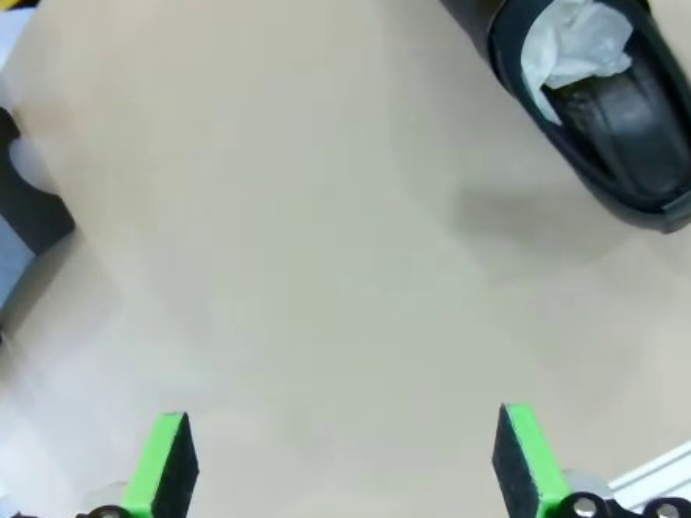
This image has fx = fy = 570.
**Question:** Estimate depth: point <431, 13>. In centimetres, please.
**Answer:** ~32 cm

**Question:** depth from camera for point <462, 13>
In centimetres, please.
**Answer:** ~26 cm

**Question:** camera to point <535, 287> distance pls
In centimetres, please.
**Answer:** ~33 cm

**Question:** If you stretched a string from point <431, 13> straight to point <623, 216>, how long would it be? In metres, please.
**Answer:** ~0.17 m

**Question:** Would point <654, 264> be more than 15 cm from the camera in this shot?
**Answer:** yes

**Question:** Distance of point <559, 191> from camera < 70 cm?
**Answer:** yes

